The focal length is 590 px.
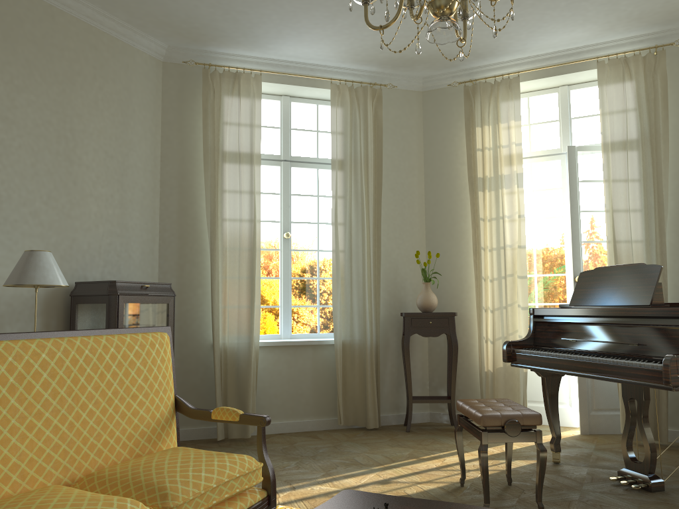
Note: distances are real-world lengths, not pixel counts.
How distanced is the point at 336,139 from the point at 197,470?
4127mm

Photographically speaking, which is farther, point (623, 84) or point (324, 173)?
point (324, 173)

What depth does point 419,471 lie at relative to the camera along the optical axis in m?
4.20

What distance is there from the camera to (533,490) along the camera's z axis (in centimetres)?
374

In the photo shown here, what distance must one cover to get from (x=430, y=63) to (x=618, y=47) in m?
1.74

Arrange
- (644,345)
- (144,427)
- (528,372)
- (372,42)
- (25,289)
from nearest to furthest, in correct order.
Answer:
(144,427) → (644,345) → (25,289) → (372,42) → (528,372)

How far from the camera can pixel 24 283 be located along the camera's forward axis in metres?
3.59

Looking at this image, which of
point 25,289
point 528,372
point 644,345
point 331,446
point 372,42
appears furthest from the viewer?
point 528,372

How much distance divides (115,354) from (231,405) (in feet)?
9.65

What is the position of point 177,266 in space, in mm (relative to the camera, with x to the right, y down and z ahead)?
(-1488, 106, 5396)

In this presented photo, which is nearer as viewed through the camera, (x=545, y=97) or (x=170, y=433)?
(x=170, y=433)

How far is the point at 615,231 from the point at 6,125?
490 cm

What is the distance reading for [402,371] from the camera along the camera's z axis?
5.99 meters

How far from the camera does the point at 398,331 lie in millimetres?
6013

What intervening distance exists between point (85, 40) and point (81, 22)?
14 centimetres

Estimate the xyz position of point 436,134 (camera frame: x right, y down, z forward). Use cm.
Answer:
(103, -127, 623)

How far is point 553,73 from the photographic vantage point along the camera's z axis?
574 centimetres

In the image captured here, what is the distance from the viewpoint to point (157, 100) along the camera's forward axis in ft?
17.8

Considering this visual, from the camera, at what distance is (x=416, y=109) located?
630cm

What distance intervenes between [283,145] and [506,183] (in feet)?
7.47

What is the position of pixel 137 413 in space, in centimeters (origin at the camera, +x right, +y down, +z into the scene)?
(-87, 68, 252)

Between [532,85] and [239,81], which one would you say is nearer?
[239,81]

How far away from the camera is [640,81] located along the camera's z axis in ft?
17.1
